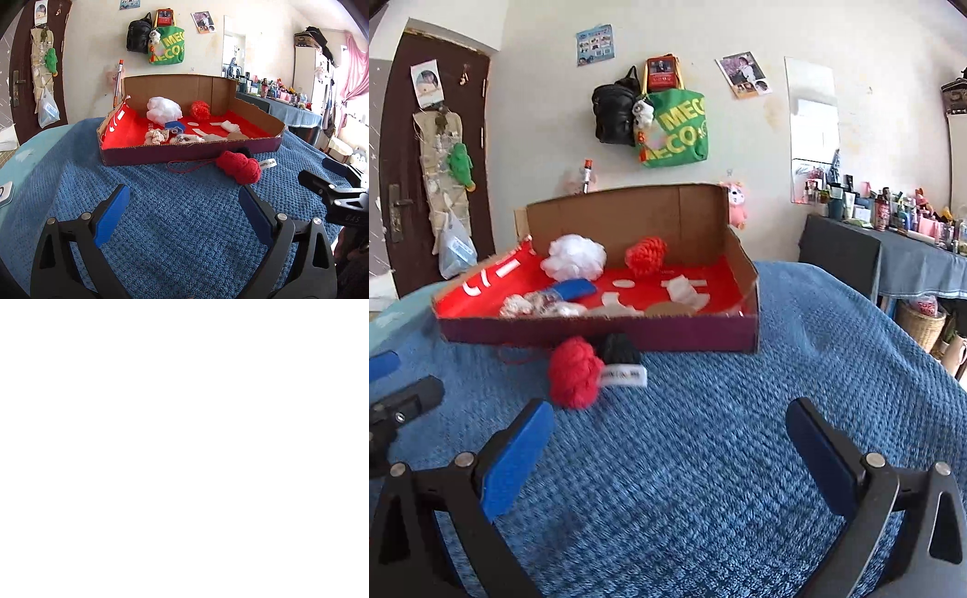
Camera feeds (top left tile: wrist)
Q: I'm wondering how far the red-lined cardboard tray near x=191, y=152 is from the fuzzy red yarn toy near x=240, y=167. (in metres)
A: Looks like 0.08m.
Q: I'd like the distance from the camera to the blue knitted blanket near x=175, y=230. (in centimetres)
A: The camera is 13cm from the blue knitted blanket near x=175, y=230.
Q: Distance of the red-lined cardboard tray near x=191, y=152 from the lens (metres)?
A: The camera is 0.22m from the red-lined cardboard tray near x=191, y=152.
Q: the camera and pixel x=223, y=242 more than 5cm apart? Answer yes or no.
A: yes
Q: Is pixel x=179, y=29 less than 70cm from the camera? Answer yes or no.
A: no
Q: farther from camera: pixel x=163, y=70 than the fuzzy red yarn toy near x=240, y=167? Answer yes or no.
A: yes
